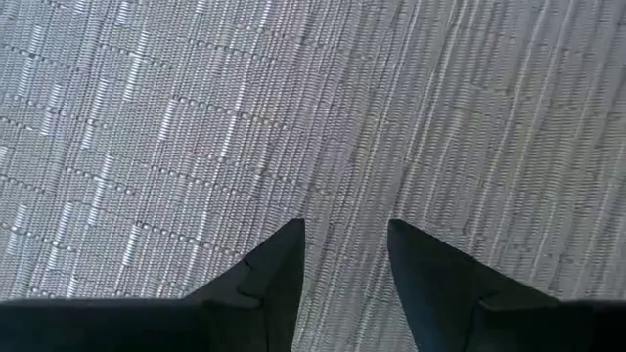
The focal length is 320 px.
alignment move for the placemat at (292, 116)?
a: left by 20 mm; down by 35 mm b: left by 20 mm; up by 35 mm
b
